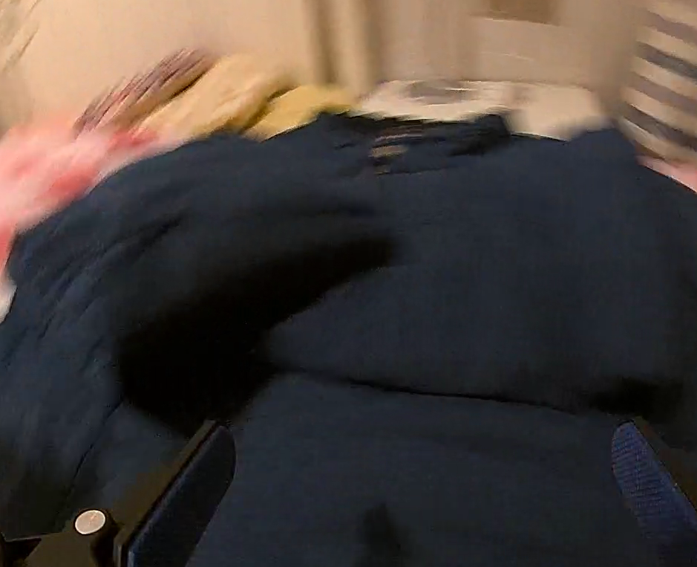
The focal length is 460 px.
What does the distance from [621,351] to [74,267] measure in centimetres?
30.8

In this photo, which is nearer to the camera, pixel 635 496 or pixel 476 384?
pixel 635 496

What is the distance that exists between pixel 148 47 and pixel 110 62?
0.18 metres

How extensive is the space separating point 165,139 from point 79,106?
3.992 ft

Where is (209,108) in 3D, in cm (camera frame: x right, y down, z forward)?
(-30.5, -36.7, 90.1)

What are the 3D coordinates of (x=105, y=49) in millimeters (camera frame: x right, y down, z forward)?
(-810, -736, 1186)

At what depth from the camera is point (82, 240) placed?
27.0 cm

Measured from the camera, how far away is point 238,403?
8.03 inches

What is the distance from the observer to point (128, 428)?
7.87 inches

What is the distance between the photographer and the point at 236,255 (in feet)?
0.73

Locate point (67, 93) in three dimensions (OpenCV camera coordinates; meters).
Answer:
(-1.053, -0.681, 1.343)

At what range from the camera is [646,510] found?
0.08 meters

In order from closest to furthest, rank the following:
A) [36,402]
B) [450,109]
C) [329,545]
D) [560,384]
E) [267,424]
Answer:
[329,545], [560,384], [267,424], [36,402], [450,109]

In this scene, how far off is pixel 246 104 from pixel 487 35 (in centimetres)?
56.3

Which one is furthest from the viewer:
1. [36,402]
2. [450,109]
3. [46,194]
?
[450,109]

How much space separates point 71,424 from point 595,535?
0.813 ft

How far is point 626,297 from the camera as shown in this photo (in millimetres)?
161

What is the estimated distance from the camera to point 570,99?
33.66 inches

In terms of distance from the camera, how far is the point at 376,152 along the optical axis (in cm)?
36.4

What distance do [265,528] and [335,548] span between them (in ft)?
0.09

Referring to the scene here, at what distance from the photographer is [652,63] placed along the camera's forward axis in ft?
1.99

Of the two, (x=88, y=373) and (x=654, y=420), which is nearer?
(x=654, y=420)

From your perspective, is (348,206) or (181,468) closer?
(181,468)
